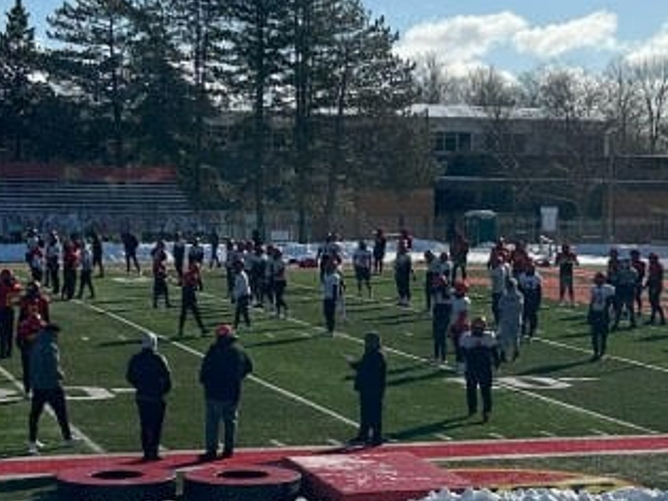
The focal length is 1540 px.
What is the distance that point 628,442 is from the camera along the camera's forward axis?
698 inches

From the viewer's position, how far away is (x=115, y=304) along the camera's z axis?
3410 cm

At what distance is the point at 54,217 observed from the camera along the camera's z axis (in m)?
65.4

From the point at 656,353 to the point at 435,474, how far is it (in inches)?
503

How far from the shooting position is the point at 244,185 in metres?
75.2

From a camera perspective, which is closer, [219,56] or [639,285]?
[639,285]

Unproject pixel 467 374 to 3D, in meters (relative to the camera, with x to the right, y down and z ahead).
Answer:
(1.65, 1.53, 19.03)

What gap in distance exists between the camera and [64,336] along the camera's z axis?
2758cm

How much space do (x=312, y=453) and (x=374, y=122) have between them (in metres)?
57.6

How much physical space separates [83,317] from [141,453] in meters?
15.0

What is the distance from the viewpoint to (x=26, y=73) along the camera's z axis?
79.7 m

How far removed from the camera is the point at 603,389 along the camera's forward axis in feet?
71.9

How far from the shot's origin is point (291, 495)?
13709mm

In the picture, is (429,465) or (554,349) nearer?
(429,465)

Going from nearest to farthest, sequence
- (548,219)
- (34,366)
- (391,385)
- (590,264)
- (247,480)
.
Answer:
(247,480), (34,366), (391,385), (590,264), (548,219)

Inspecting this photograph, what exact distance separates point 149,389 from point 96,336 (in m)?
12.3

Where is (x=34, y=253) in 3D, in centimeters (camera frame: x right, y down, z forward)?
(-628, 7, 3226)

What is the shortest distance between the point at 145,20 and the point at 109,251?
71.3ft

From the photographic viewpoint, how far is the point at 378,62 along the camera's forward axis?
72939 mm

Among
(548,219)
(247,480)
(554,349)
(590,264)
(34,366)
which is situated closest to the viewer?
(247,480)

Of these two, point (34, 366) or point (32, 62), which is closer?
point (34, 366)

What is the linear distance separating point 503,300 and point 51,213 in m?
44.4

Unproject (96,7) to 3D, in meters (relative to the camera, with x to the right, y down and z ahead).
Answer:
(-11.73, -11.98, 76.12)
